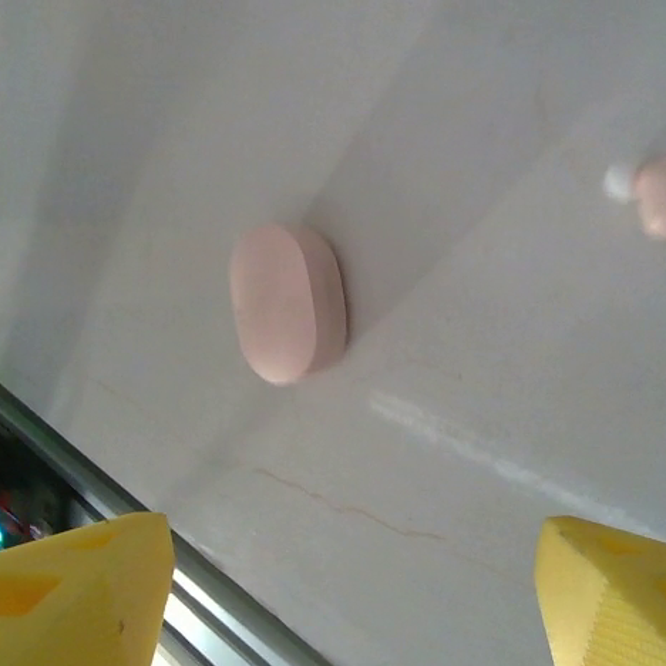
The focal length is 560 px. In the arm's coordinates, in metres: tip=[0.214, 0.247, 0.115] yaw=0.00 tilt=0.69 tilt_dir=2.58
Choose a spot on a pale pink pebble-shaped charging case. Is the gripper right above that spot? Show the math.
Pale pink pebble-shaped charging case: pixel (286, 281)
Going straight down, the gripper lands at: (537, 415)
Error right in the image ~ -0.088 m
Error up in the image ~ 0.041 m
Image right, in the arm's axes = (cos(yaw), sin(yaw)) = (cos(0.00), sin(0.00)) = (1.000, 0.000)
Image up, in the arm's axes = (-sin(yaw), cos(yaw)) = (0.000, 1.000)
Move = error right * image right + error up * image up = -0.088 * (1.000, 0.000) + 0.041 * (0.000, 1.000) = (-0.088, 0.041) m
Target = tip + move = (0.214, 0.247) + (-0.088, 0.041) = (0.126, 0.288) m
Length of the move = sqrt((-0.088)**2 + 0.041**2) = 0.097 m
Lined up (within 0.02 m)? 0.097 >= 0.02, so no
